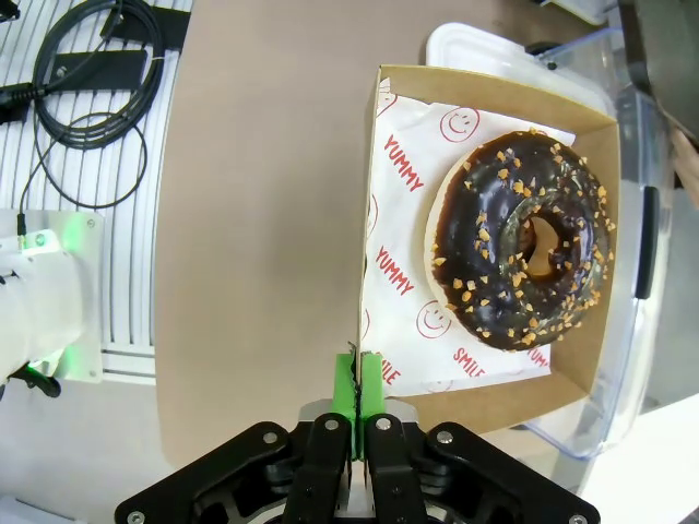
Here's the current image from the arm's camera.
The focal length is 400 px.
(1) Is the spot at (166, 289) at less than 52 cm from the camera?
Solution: yes
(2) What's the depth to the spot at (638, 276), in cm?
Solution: 26.4 cm
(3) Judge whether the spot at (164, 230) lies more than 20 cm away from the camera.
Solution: yes
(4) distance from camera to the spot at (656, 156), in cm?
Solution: 26.2 cm
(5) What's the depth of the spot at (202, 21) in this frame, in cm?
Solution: 33.0 cm
